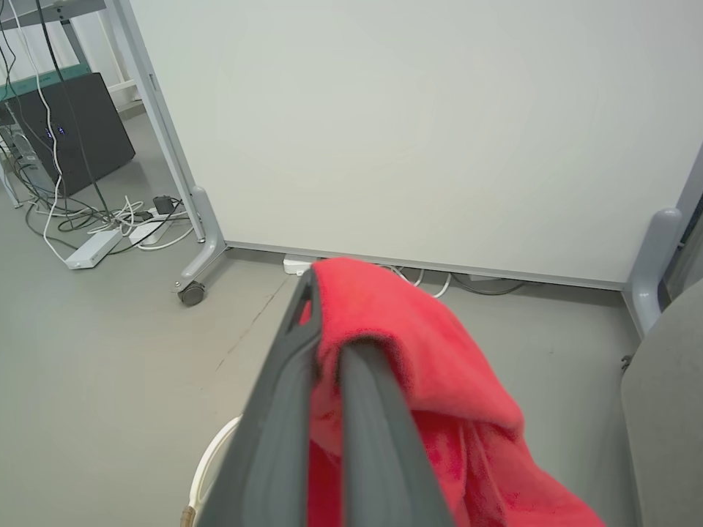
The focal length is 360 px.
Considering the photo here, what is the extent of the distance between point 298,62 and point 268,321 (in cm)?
53.2

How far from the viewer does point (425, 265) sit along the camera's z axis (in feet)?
2.65

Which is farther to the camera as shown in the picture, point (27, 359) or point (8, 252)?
point (8, 252)

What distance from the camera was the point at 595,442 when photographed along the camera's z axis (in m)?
0.54

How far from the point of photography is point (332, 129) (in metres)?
0.68

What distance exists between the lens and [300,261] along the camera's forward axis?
3.023ft

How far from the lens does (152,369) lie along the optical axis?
72.7 centimetres

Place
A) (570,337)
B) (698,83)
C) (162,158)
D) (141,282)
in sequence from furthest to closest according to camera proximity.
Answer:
(162,158), (141,282), (570,337), (698,83)

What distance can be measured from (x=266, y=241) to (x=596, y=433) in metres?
0.77

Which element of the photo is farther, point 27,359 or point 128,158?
point 128,158

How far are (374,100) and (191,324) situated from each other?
2.081ft

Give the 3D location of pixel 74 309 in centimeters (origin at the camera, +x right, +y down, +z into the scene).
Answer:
(-75.5, 12.7, 91.1)

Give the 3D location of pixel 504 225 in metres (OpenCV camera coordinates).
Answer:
(0.288, -0.073, 0.691)

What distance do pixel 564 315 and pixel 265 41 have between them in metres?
0.78

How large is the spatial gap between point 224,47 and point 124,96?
2870 mm

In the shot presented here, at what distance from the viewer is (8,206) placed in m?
1.61

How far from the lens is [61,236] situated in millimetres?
1273

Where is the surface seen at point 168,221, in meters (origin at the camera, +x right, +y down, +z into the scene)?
(-0.668, -0.154, 1.251)

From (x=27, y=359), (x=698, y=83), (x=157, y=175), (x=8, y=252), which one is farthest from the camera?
(x=157, y=175)

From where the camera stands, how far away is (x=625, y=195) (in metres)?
0.59

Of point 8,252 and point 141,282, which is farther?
point 8,252

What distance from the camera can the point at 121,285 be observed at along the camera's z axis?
981mm

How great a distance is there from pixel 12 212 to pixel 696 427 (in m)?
2.29
